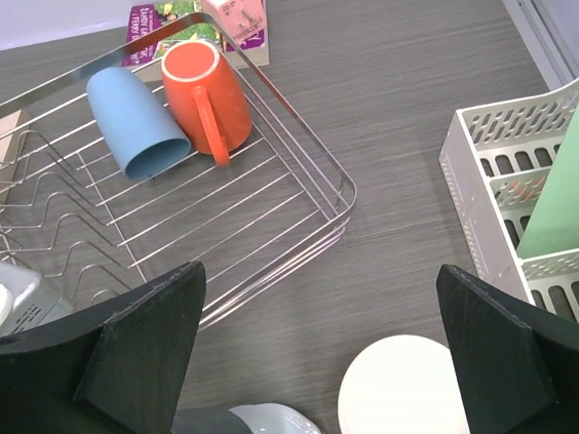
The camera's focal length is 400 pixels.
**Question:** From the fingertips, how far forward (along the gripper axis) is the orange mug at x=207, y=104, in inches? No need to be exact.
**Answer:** About 10 inches, forward only.

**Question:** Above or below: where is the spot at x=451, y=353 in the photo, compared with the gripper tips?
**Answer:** In the photo, the spot at x=451, y=353 is below the gripper tips.

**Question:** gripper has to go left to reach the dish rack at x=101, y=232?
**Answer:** yes

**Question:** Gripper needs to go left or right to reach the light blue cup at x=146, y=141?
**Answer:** Confirmed: left.

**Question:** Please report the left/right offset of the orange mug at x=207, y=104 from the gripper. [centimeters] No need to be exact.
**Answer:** It's 11 centimeters left.

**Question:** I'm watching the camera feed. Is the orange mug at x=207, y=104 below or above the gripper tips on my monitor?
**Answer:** In the shot, the orange mug at x=207, y=104 is above the gripper tips.

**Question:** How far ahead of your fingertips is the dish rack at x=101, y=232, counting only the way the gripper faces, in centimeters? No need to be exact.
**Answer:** About 21 centimeters along the axis.

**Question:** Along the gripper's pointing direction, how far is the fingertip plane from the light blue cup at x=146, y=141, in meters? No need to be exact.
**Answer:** That'd be 0.24 meters.

